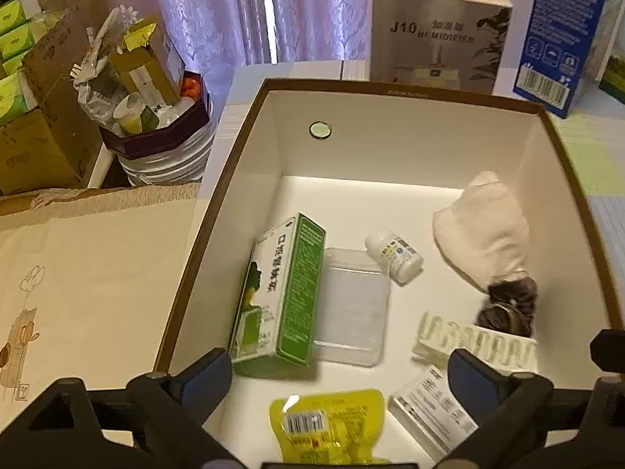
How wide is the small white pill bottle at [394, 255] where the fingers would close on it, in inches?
About 1.2 in, judging by the image.

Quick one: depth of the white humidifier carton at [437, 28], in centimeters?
31.9 cm, roughly.

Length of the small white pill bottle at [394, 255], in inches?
Best guess, 1.9 in.

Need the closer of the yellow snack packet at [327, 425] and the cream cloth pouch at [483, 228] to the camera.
the yellow snack packet

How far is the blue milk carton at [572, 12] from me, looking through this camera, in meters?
About 0.365 m from the camera.

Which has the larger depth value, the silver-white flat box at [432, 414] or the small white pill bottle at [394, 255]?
It would be the small white pill bottle.

